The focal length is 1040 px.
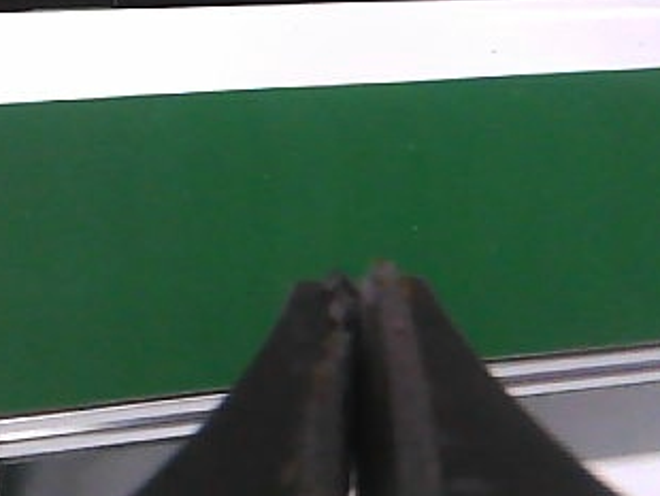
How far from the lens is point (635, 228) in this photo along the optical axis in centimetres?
40.8

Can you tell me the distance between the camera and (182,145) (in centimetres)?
42.1

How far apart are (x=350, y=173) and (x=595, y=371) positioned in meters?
0.120

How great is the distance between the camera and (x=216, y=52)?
57.3 cm

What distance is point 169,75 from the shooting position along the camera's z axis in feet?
1.826

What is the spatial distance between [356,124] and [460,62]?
0.544 ft

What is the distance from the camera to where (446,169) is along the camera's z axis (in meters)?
0.424

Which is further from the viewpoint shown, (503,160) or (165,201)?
(503,160)

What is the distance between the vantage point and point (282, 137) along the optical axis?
429 millimetres

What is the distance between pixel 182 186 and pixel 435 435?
333 millimetres

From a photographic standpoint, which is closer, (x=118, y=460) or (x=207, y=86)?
(x=118, y=460)

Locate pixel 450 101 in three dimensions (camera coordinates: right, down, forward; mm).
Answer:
(53, -64, 452)

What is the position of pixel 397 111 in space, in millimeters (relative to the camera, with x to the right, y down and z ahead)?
(29, -58, 445)

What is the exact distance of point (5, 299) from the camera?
0.364 metres

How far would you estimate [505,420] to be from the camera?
3.35 inches

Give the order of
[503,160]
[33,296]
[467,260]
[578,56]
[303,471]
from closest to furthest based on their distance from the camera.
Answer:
[303,471] < [33,296] < [467,260] < [503,160] < [578,56]

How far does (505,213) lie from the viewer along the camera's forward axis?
0.410m

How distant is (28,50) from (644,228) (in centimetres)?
33.9

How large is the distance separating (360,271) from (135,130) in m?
0.114

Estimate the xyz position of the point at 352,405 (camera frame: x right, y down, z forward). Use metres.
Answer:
(0.002, 0.015, 0.103)

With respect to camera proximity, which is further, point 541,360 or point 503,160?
point 503,160

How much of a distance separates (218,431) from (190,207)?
0.318 meters

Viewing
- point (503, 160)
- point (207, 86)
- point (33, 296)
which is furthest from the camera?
point (207, 86)
